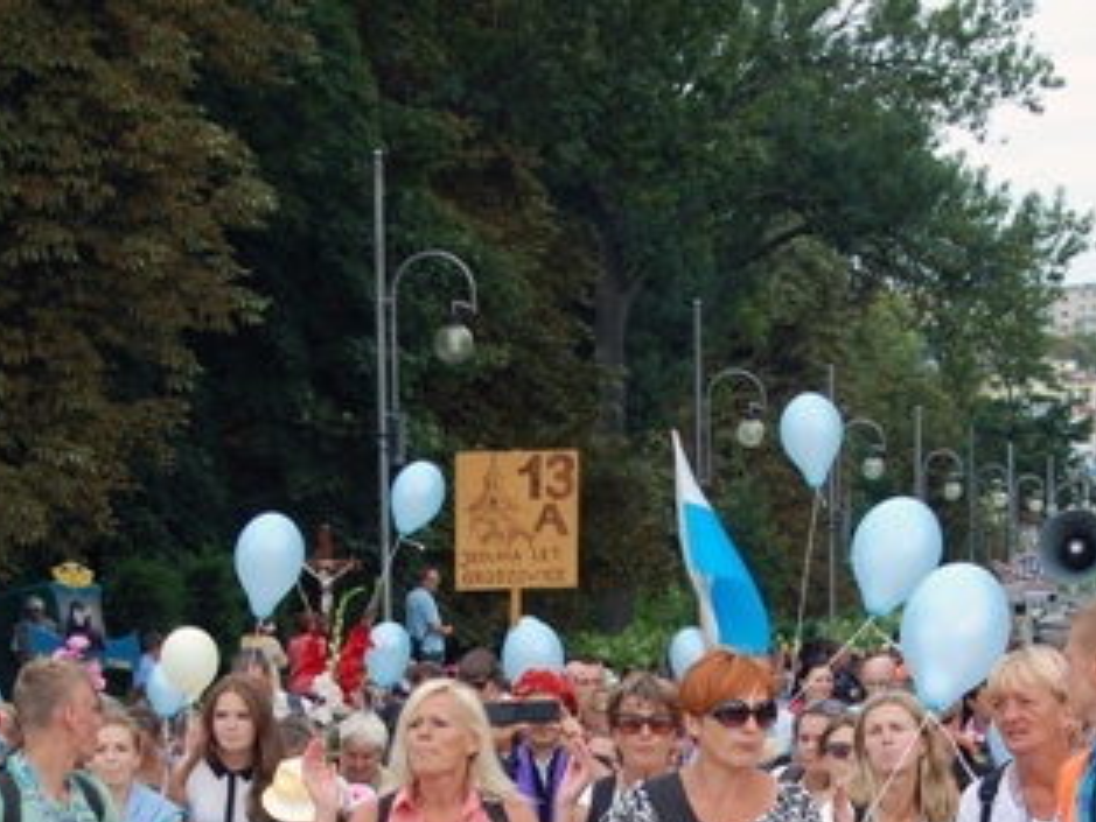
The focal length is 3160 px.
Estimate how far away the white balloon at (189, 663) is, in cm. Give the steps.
Edges: (189, 625), (189, 700)
Physical size ≈ 31.9 cm
Size in the image = 700 − 625 = 75 px
Depth = focal length × physical size / size in the image = 3160 × 31.9 / 75 = 1344.1 cm
